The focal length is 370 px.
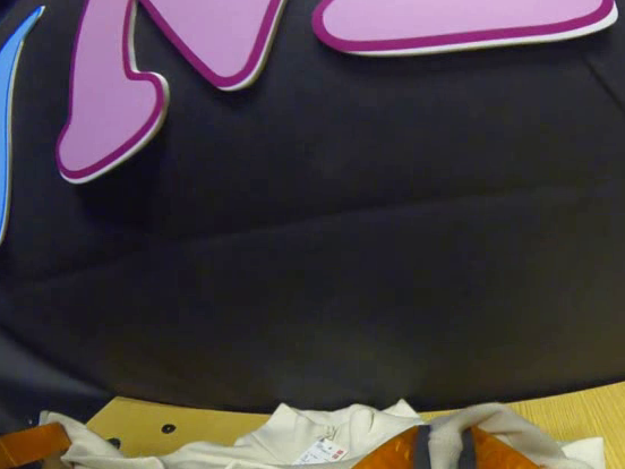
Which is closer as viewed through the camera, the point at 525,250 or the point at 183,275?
the point at 525,250

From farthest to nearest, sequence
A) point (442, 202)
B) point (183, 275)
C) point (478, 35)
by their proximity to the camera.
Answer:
point (183, 275) → point (442, 202) → point (478, 35)

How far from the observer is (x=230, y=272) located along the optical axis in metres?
0.282

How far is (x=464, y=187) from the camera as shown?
0.195 meters

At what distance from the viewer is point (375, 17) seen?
6.13 inches

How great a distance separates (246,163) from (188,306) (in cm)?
17.5

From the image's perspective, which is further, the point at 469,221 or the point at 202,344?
the point at 202,344

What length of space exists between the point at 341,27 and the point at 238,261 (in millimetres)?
191

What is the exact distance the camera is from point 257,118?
0.201 metres

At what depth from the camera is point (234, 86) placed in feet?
0.616

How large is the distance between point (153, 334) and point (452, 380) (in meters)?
0.328

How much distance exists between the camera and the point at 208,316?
32.5 cm

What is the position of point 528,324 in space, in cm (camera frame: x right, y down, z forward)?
(17.1, 8.2, 24.6)

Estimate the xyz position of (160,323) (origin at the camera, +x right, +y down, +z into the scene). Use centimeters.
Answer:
(-16.8, 9.7, 35.2)

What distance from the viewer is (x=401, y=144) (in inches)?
7.49

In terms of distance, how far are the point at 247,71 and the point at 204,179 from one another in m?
0.084

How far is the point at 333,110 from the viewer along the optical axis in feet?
0.620

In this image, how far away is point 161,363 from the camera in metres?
0.407

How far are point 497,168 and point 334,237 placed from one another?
0.114 meters

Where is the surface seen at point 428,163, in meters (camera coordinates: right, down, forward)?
(0.063, -0.046, 0.193)

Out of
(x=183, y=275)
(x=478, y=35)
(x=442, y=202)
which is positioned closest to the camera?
(x=478, y=35)

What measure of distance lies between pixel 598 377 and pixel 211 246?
414 millimetres

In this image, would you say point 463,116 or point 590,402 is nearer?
point 463,116
